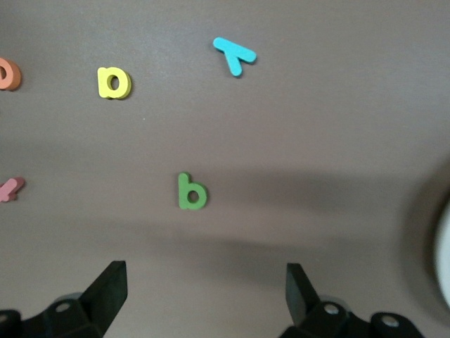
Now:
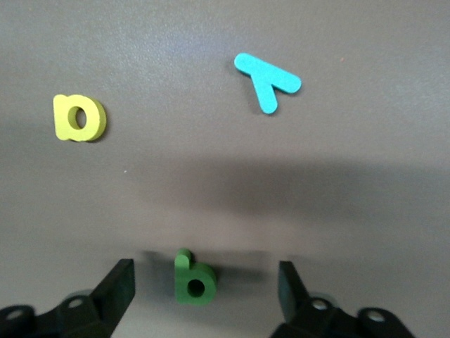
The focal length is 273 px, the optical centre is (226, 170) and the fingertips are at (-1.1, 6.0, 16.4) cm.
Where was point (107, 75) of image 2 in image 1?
[132, 54]
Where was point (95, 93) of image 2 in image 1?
[124, 66]
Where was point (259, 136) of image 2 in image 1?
[231, 92]
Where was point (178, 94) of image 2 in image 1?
[178, 66]
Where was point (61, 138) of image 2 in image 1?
[102, 96]
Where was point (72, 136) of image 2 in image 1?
[109, 95]
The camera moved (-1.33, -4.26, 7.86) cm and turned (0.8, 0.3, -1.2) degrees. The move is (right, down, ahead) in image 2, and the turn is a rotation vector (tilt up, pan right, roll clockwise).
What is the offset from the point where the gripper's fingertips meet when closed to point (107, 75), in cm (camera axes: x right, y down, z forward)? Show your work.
Same point in image 1: (132, 54)
Lens distortion: small
With the camera's turn undone = (132, 54) rotated by (-0.8, -0.3, 1.2) degrees = (133, 56)
Disparity in x = 133 - 107 = 26 px
Pixels from centre = 133 - 226 = -93 px
Depth = (focal length * move right - pixels from centre * move ahead) / disparity = (273 * (-1.33) - (-93) * 7.86) / 26 = (-363.09 - (-730.98)) / 26 = 367.89 / 26 = 14.1 cm
Right of the camera = (x - centre x) * depth / focal length = (107 - 226) * 14.1 / 273 = -6.1 cm
Down from the camera = (y - centre y) * depth / focal length = (75 - 170) * 14.1 / 273 = -4.9 cm
Offset = (right, down, depth) - fingertips = (-6.1, -4.9, 14.1) - (-1.1, 6.0, 16.4) = (-5.0, -10.9, -2.3) cm
Is that point where the fingertips would close? no
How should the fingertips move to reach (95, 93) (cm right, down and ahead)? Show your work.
Same point in image 1: (124, 66)
Lens distortion: small
With the camera's turn undone = (124, 66) rotated by (-0.8, -0.3, 1.2) degrees = (125, 68)
Disparity in x = 125 - 95 = 30 px
Pixels from centre = 125 - 226 = -101 px
Depth = (focal length * move right - pixels from centre * move ahead) / disparity = (273 * (-1.33) - (-101) * 7.86) / 30 = (-363.09 - (-793.86)) / 30 = 430.77 / 30 = 14.4 cm
Right of the camera = (x - centre x) * depth / focal length = (95 - 226) * 14.4 / 273 = -6.9 cm
Down from the camera = (y - centre y) * depth / focal length = (93 - 170) * 14.4 / 273 = -4.1 cm
Offset = (right, down, depth) - fingertips = (-6.9, -4.1, 14.4) - (-1.1, 6.0, 16.4) = (-5.8, -10.1, -2.0) cm
Is that point where the fingertips would close? no
